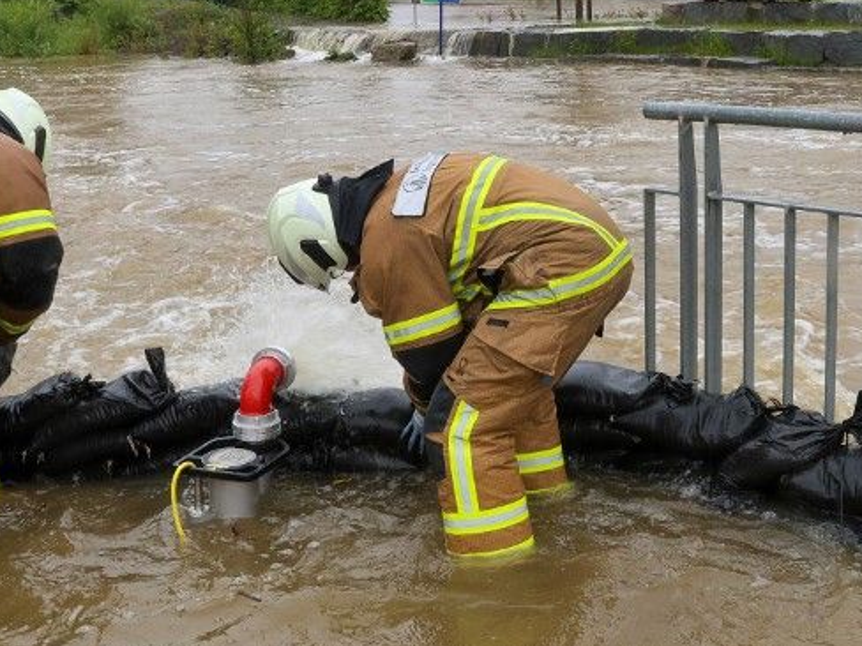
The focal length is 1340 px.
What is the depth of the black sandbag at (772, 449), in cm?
400.4
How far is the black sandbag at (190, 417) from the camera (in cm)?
447.7
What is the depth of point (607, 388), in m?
4.375
